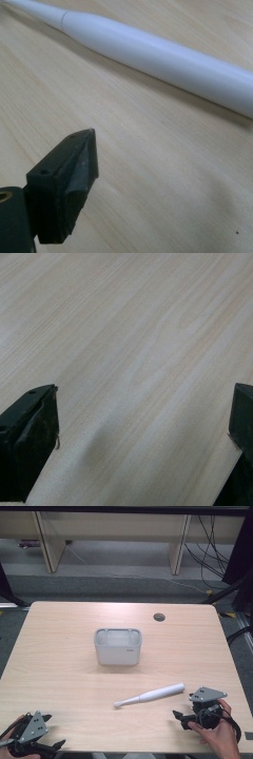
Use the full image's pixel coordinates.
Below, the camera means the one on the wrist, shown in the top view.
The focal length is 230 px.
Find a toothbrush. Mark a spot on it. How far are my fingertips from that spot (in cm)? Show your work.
Where the fingertips would meet: pixel (175, 139), depth ≈ 11.2 cm
Toothbrush: pixel (156, 52), depth ≈ 14.7 cm
Ahead = object depth - fingertip depth = 14.7 - 11.2 = 3.5 cm
Right of the fingertips ≈ -1.0 cm
Down from the fingertips ≈ -5.4 cm
Distance = √(ahead² + right² + down²) = √(3.5² + (-1.0)² + (-5.4)²) = 6.5 cm
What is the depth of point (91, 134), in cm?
9.0
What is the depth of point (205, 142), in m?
0.141
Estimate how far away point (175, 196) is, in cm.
12.8
